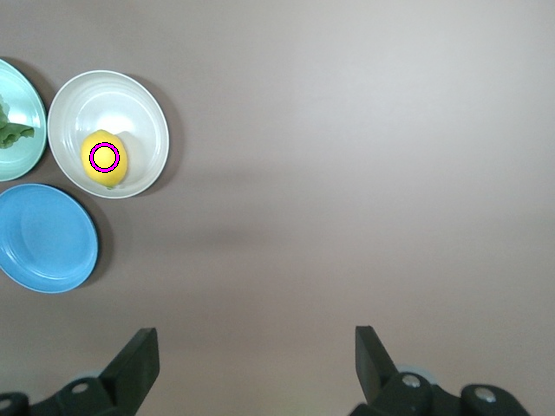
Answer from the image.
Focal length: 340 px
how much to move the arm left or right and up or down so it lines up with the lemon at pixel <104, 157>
It needs 24.2 centimetres left and 9.8 centimetres up.
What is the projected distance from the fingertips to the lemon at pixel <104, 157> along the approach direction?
34.0 centimetres along the approach axis.
